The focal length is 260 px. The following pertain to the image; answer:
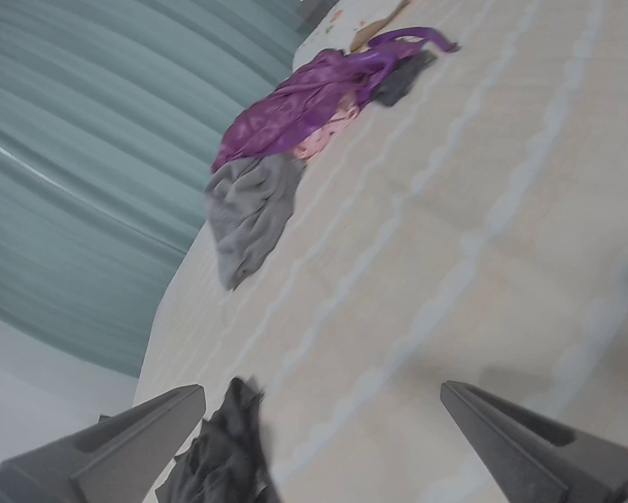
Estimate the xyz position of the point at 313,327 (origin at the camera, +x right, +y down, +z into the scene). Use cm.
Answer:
(0.0, 6.6, 22.0)

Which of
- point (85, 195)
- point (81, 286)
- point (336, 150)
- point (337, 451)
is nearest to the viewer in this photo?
point (337, 451)

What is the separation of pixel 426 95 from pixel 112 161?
1697 mm

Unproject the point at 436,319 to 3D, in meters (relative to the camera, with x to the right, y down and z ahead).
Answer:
(0.071, 0.039, 0.138)

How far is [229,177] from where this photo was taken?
389 mm

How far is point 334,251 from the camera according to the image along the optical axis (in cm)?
24.8

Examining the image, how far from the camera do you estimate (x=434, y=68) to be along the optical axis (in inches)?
10.05

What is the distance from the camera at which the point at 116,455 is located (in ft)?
0.14

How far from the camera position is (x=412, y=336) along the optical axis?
14.5 cm

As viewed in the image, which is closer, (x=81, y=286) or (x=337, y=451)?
(x=337, y=451)

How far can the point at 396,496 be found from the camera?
0.10 meters

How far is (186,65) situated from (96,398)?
2.70 meters

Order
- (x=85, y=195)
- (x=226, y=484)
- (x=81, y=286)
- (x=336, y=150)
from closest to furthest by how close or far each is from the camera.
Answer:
(x=226, y=484) < (x=336, y=150) < (x=85, y=195) < (x=81, y=286)

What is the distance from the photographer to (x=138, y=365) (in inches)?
80.45

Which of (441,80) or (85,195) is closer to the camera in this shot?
(441,80)

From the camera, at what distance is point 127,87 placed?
1.10 m

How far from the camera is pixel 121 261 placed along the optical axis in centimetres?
156.1

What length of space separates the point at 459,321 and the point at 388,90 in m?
0.30

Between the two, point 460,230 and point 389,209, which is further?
point 389,209

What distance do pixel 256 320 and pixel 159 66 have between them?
61.04 inches

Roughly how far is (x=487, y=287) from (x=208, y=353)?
409 mm

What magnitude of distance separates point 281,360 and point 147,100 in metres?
1.60

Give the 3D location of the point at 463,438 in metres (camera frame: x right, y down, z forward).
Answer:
(0.071, 0.088, 0.095)
